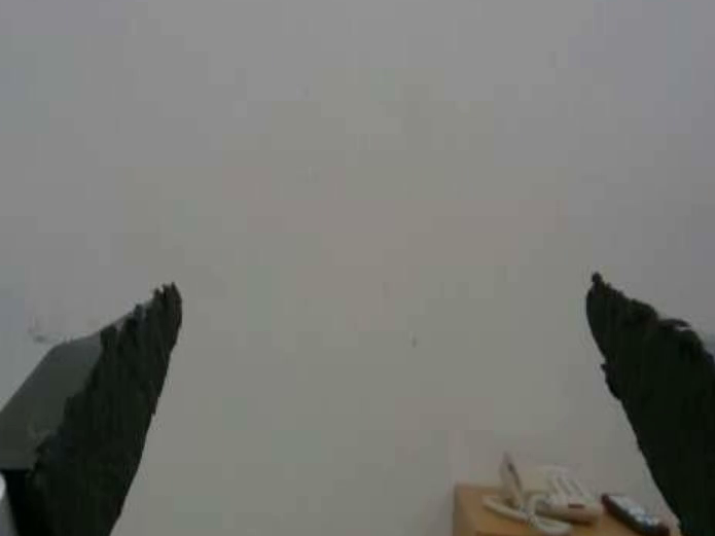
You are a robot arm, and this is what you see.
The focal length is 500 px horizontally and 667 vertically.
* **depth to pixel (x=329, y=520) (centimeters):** 118
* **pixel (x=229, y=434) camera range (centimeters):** 121
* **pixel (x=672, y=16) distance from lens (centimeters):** 120
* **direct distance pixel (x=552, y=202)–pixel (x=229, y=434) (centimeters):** 88
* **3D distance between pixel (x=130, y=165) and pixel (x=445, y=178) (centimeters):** 80
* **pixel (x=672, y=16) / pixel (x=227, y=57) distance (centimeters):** 107
